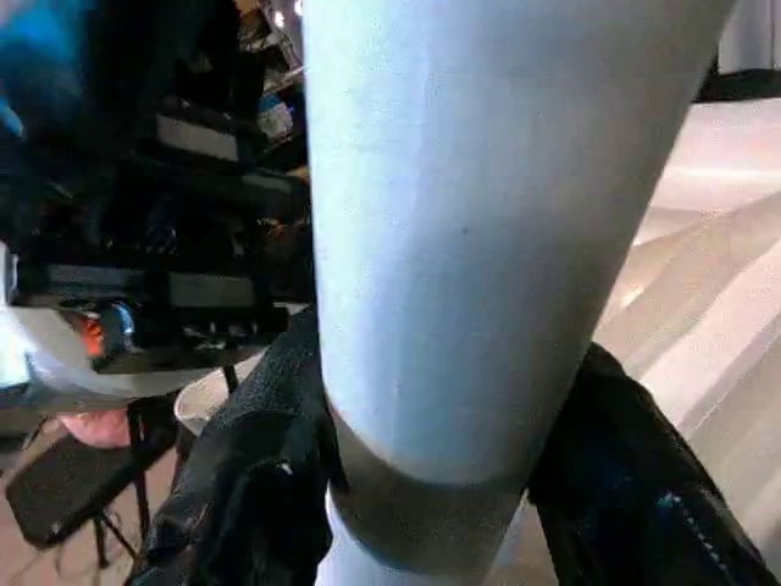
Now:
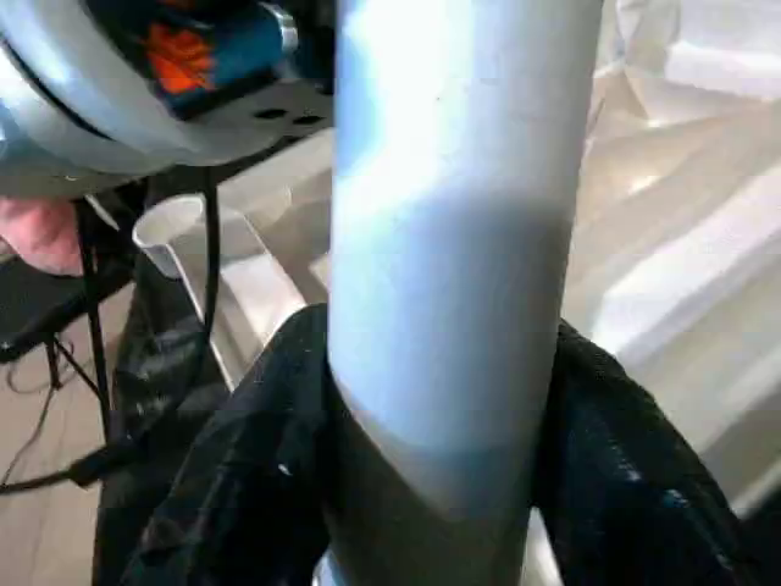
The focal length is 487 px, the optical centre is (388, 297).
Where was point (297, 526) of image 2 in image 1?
on the gripper
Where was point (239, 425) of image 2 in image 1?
on the gripper
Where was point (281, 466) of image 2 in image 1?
on the gripper
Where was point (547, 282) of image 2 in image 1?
on the gripper
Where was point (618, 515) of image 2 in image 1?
on the gripper
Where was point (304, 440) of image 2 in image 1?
on the gripper
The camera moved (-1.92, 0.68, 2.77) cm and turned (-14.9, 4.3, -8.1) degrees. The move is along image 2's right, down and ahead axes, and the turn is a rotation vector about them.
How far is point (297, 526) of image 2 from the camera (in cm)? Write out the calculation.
Same point in image 1: it moves with the camera, so can't triangulate
Estimated depth ≈ 6.6 cm
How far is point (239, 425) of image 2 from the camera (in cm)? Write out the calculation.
Same point in image 1: it moves with the camera, so can't triangulate
Estimated depth ≈ 6.7 cm
